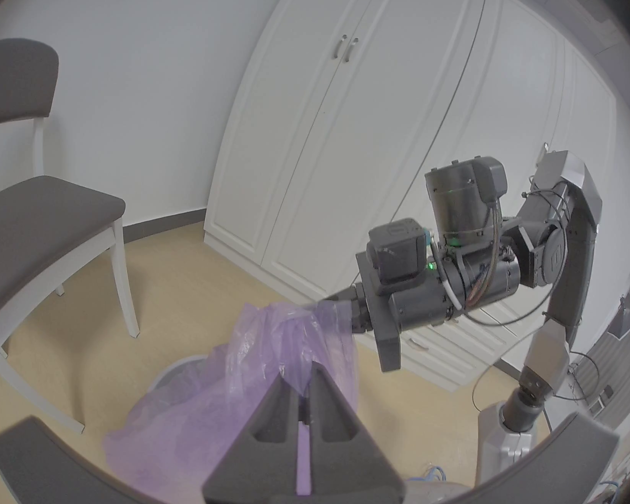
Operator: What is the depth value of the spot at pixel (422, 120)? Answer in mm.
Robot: 536 mm.
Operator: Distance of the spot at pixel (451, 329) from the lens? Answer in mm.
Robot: 687 mm.
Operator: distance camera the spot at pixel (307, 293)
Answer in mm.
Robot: 877 mm.
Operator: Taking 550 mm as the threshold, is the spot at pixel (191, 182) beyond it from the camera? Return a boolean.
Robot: True
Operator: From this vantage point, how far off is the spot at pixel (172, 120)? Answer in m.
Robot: 0.667 m.
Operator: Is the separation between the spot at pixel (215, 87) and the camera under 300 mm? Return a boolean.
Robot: False
